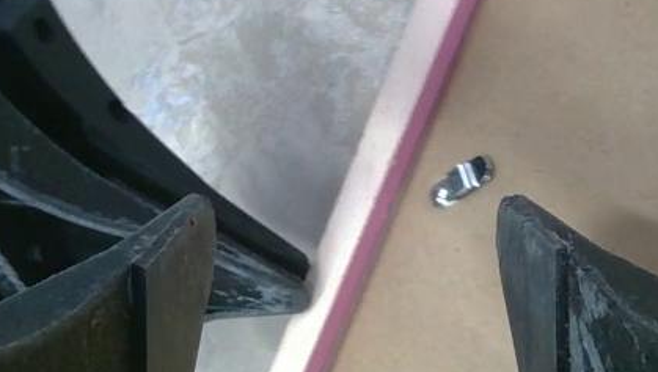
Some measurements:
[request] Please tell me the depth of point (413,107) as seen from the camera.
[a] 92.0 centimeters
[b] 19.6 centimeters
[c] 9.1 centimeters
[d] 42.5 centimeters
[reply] [b]
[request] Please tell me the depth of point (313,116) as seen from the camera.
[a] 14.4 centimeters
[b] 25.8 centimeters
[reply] [b]
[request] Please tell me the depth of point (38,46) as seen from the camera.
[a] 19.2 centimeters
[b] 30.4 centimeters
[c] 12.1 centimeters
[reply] [a]
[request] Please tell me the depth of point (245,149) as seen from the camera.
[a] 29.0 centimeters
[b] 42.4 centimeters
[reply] [a]
